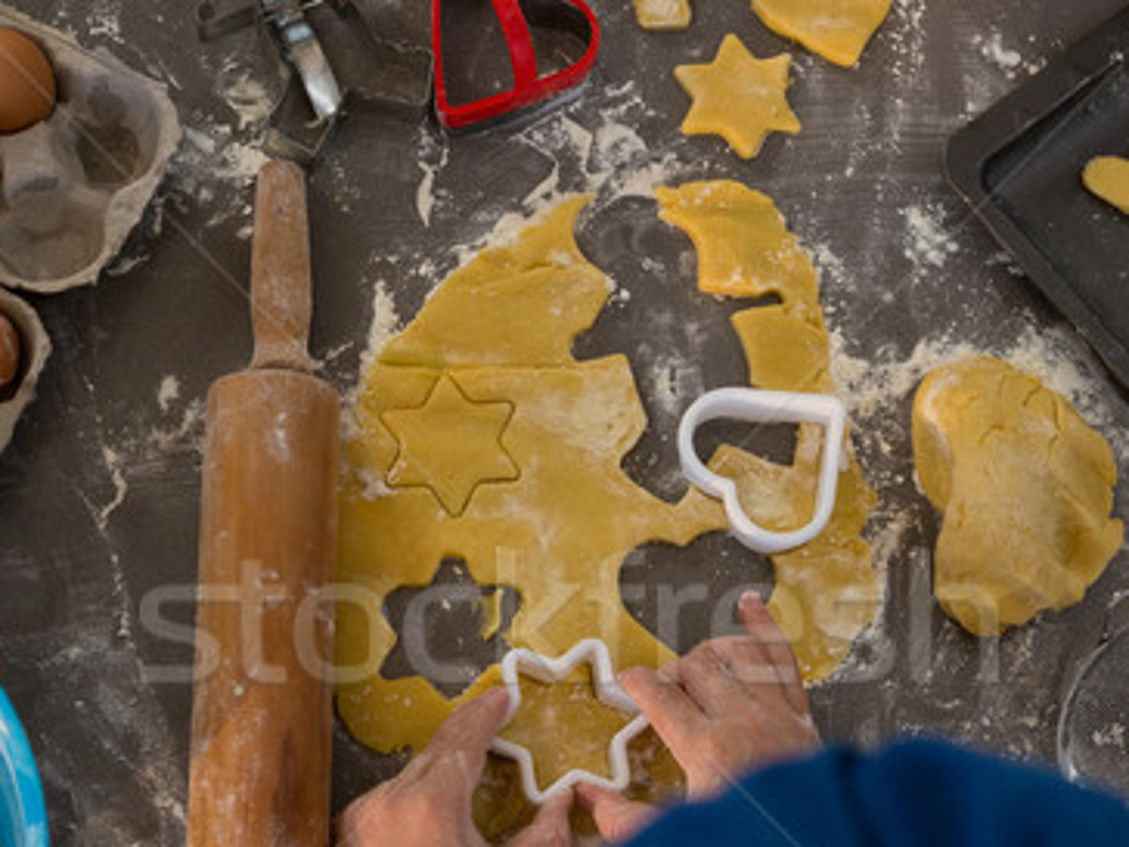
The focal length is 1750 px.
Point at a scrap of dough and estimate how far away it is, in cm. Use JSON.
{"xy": [553, 491], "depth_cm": 66.7}
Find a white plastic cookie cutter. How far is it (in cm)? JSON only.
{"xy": [764, 414], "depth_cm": 67.8}
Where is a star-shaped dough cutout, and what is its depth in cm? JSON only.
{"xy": [451, 445], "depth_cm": 66.4}
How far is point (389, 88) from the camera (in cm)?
68.7
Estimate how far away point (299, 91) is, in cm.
68.0
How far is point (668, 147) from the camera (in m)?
0.70
